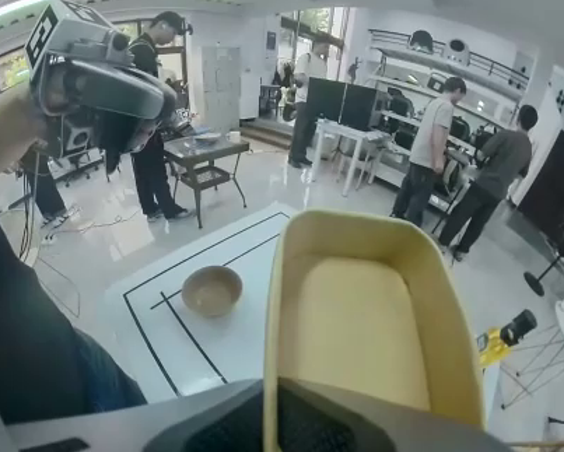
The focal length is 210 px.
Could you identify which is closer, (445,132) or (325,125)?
(445,132)

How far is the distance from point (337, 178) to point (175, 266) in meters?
2.868

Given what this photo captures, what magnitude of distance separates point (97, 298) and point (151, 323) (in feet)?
4.520

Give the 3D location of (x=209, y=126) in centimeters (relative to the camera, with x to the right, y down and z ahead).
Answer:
(-147.5, -211.5, 425.9)

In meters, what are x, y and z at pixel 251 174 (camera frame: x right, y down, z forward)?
(-0.409, -0.706, 2.886)

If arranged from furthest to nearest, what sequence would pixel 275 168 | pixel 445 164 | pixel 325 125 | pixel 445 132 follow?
1. pixel 275 168
2. pixel 325 125
3. pixel 445 164
4. pixel 445 132

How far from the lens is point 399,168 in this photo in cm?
310.9

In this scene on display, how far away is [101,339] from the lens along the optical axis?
36.56 inches

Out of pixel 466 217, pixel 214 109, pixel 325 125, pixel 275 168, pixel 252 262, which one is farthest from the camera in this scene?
pixel 214 109

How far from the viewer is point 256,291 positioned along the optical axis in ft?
1.418

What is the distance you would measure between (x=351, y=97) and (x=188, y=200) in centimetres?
209.9

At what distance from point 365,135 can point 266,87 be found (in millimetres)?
3961

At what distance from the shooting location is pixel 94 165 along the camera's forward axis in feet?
10.378

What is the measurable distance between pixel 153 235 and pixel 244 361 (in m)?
1.799

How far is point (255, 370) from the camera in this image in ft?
0.971

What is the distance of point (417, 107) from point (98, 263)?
5.138 metres

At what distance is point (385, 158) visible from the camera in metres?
3.285

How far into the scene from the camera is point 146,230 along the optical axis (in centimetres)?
179.1

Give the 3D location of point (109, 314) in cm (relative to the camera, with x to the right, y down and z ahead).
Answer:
(-36.6, 16.7, 34.1)

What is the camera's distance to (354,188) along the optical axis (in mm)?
2855

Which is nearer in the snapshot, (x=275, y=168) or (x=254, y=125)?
(x=275, y=168)

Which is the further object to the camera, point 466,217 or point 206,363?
point 466,217

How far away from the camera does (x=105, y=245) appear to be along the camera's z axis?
62.75 inches
